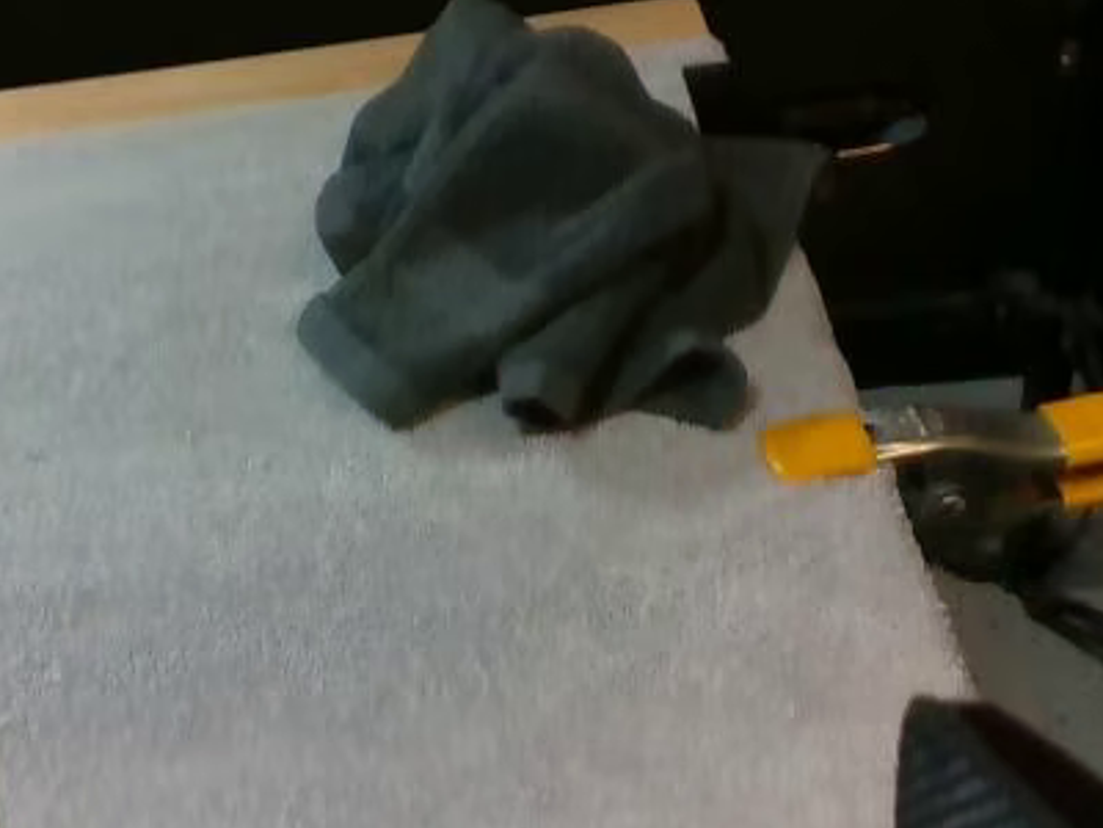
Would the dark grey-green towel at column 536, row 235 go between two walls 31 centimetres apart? Yes
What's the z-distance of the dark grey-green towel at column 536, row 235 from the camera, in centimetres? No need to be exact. Approximately 61 centimetres
